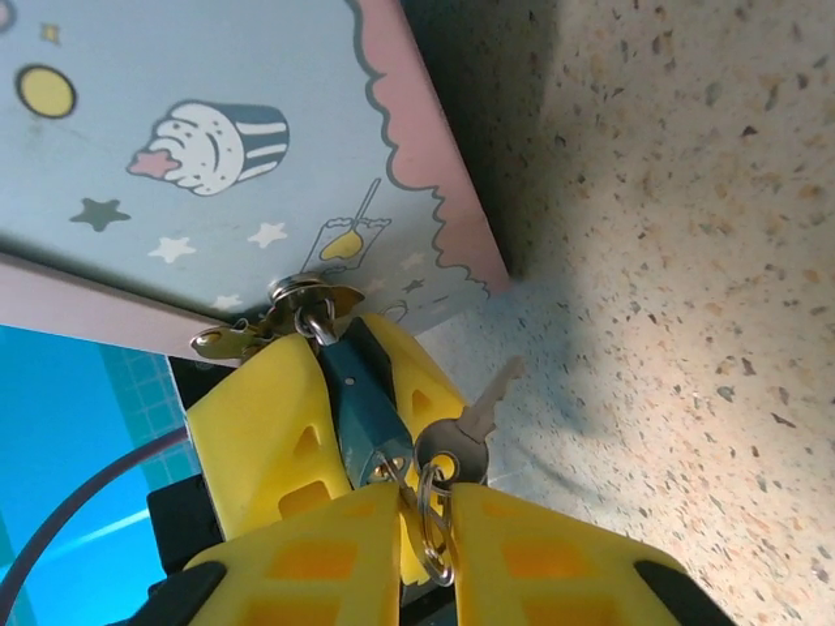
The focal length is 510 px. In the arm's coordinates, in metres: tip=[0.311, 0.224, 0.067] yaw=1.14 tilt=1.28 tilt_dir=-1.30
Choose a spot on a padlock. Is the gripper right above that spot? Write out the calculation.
Padlock: pixel (362, 417)
Going straight down, the gripper lands at: (706, 389)
Error right in the image ≈ -0.017 m
Error up in the image ≈ 0.011 m (measured parallel to the ground, though from here the point appears below the landing spot)
Image right, in the arm's axes = (cos(yaw), sin(yaw)) = (cos(1.14), sin(1.14)) = (0.418, 0.909)
Image up, in the arm's axes = (-sin(yaw), cos(yaw)) = (-0.909, 0.418)
Move = error right * image right + error up * image up = -0.017 * (0.418, 0.909) + 0.011 * (-0.909, 0.418) = (-0.017, -0.011) m
Target = tip + move = (0.311, 0.224) + (-0.017, -0.011) = (0.294, 0.213) m
Length of the move = sqrt((-0.017)^2 + (-0.011)^2) = 0.02025 m
Lined up (within 0.02 m)? 0.02025 >= 0.02, so no
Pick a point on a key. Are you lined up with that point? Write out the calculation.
Key: pixel (458, 442)
Going straight down, the gripper lands at: (706, 389)
Error right in the image ≈ -0.010 m
Error up in the image ≈ -0.003 m
Image right, in the arm's axes = (cos(yaw), sin(yaw)) = (cos(1.14), sin(1.14)) = (0.418, 0.909)
Image up, in the arm's axes = (-sin(yaw), cos(yaw)) = (-0.909, 0.418)
Move = error right * image right + error up * image up = -0.010 * (0.418, 0.909) + (-0.003) * (-0.909, 0.418) = (-0.001, -0.010) m
Target = tip + move = (0.311, 0.224) + (-0.001, -0.010) = (0.310, 0.214) m
Length of the move = sqrt((-0.001)^2 + (-0.010)^2) = 0.010 m
Lined up (within 0.02 m)? 0.010 < 0.02, so yes
